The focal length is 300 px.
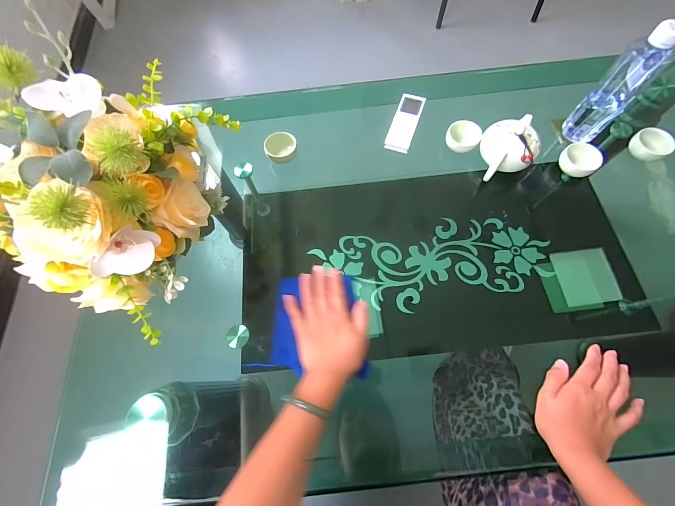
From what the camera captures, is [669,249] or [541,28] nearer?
[669,249]

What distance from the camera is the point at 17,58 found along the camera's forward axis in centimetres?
31.0

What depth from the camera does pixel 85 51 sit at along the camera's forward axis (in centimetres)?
147.8

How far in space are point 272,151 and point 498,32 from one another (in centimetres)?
156.7

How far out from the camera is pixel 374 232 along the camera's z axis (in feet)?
2.942

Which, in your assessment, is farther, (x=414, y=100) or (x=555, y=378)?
(x=414, y=100)

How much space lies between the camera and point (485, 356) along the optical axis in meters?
0.695

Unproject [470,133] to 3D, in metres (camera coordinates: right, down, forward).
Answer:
(0.234, -0.211, 0.532)

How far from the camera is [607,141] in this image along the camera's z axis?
0.585 m

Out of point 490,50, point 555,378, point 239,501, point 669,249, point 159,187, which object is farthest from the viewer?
point 490,50

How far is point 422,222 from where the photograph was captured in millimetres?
862

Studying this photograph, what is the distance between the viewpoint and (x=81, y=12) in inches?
57.80

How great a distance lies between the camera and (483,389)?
60.7 cm

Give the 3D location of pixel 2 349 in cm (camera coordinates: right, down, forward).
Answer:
(-98.6, 28.4, 89.0)

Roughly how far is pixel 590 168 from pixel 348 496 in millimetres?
859

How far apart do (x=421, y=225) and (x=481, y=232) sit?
21.2cm

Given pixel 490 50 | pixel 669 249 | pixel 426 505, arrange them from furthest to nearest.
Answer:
1. pixel 490 50
2. pixel 669 249
3. pixel 426 505

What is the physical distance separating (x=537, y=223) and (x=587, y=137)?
1.051 feet

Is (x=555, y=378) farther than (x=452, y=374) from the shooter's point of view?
No

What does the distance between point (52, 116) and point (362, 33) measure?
1.741 metres

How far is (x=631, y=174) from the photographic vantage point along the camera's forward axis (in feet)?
3.429

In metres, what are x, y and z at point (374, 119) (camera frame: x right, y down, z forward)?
(0.102, -0.364, 0.824)

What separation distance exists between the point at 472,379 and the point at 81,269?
2.333 ft
